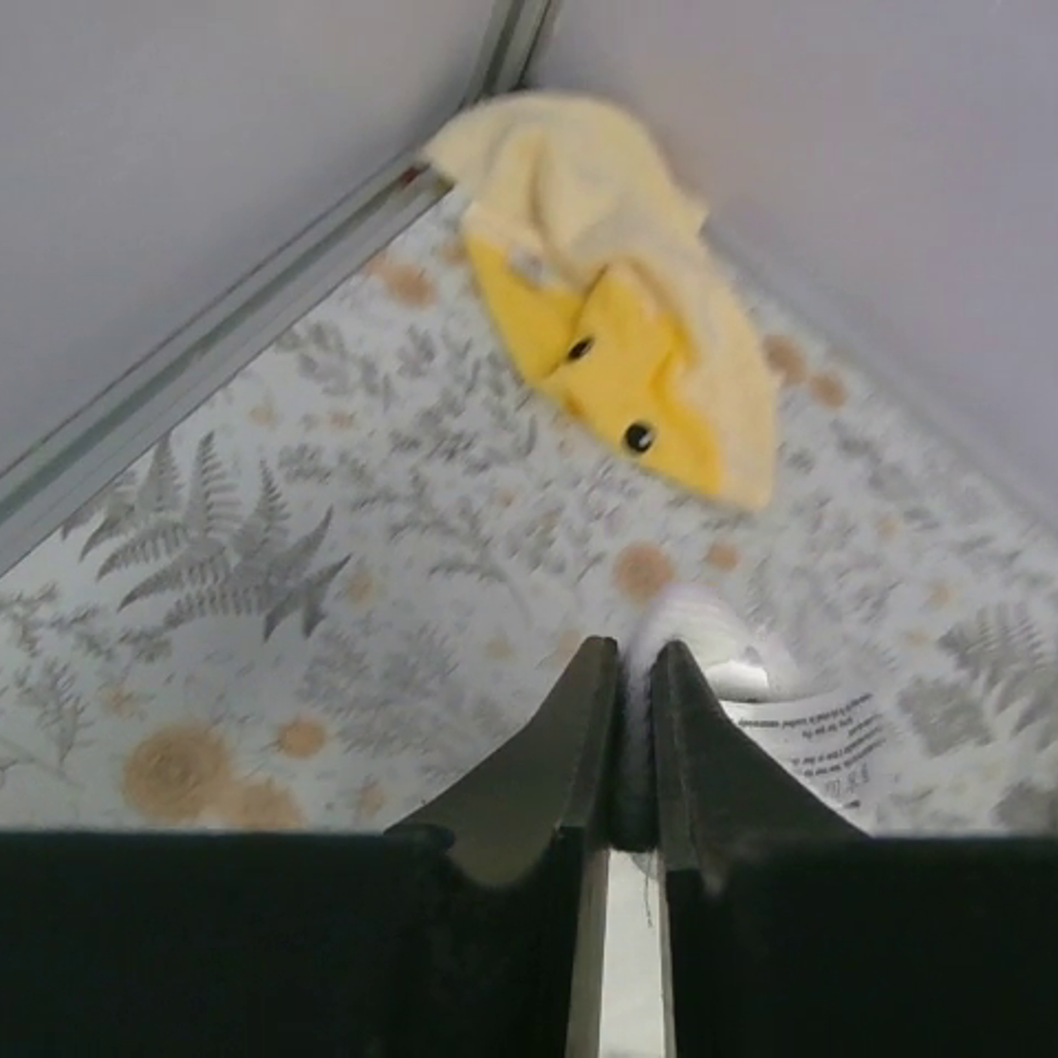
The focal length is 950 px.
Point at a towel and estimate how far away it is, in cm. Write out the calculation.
Position in the image: (611, 303)
Edges: (526, 93), (693, 489)
Apparent size = sqrt((693 - 526)**2 + (489 - 93)**2) = 430 px
Real size ~ 29.1 cm
Depth = focal length * real size / apparent size = 950 * 29.1 / 430 = 64.3 cm
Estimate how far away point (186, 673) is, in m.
0.444
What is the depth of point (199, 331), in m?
0.518
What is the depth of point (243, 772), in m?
0.438
